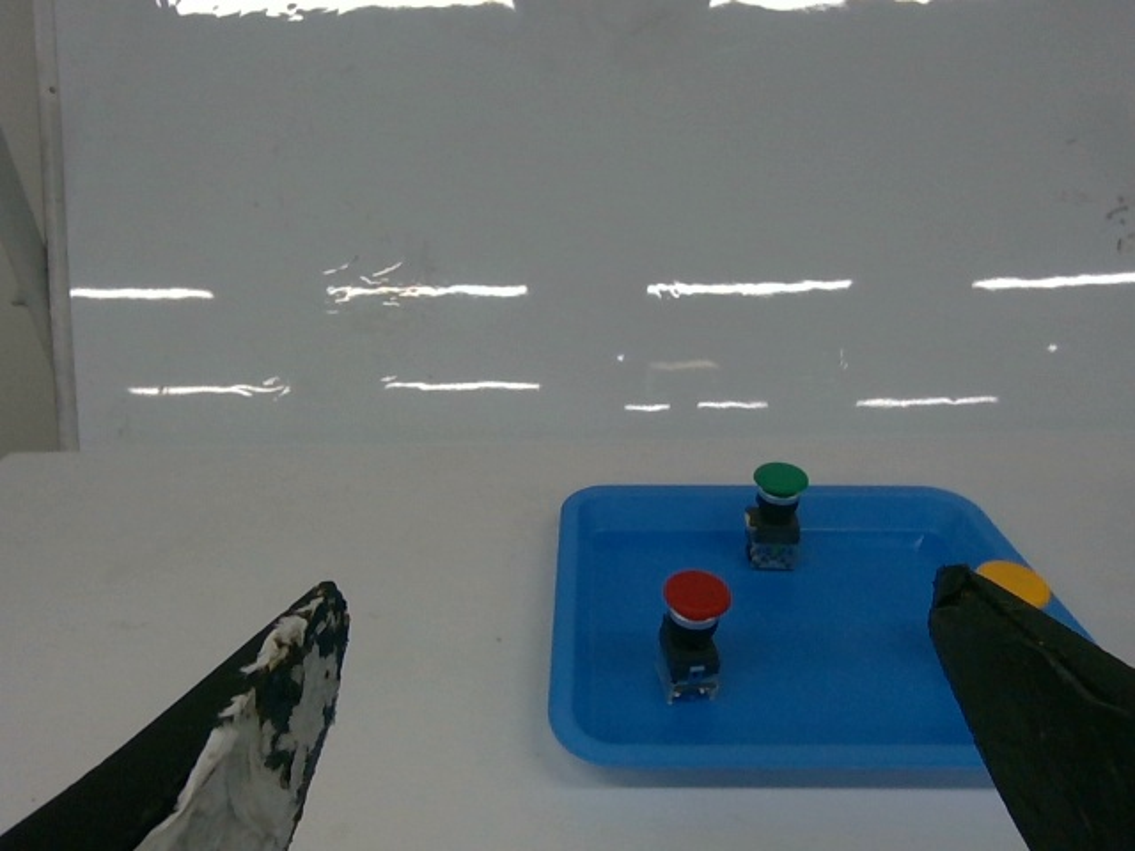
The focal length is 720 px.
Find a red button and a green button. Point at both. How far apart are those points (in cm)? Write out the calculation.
Red button: pixel (696, 594), depth ~ 39.7 cm
Green button: pixel (782, 479), depth ~ 50.2 cm
Difference in the image plane ~ 9.8 cm
Depth difference = 50.2 - 39.7 = 10.5 cm
Straight-line distance = sqrt(difference in the image plane**2 + depth difference**2) = sqrt(9.8**2 + 10.5**2) = 14.4 cm
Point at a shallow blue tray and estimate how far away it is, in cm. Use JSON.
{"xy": [786, 717], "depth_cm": 41.4}
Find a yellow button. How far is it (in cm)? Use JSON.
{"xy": [1022, 575], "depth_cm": 41.1}
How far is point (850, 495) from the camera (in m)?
0.570
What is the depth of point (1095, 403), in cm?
73.7
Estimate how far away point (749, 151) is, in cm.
68.8
